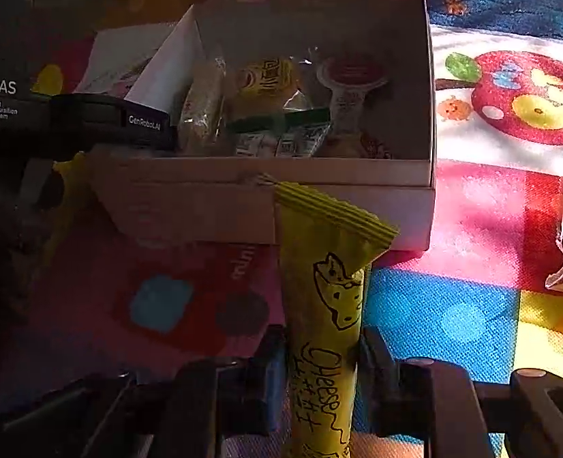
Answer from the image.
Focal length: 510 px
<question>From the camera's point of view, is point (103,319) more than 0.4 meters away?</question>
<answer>No</answer>
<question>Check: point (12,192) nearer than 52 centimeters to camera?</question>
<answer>Yes</answer>
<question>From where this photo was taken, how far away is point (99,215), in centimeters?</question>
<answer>It's 34.6 centimeters away.</answer>
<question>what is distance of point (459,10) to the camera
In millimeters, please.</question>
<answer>443 millimeters or so.</answer>
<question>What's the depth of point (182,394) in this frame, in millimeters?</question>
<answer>Close to 83 millimeters.</answer>
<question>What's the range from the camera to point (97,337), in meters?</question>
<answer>Estimated at 0.281 meters.</answer>
